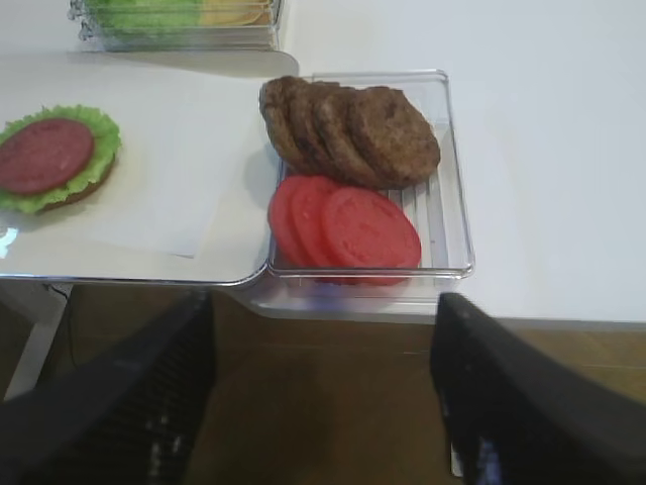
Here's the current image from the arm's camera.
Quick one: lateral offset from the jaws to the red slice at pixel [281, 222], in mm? Left 28 millimeters
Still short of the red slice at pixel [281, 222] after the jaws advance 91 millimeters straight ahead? Yes
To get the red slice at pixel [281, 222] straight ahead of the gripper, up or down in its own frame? Down
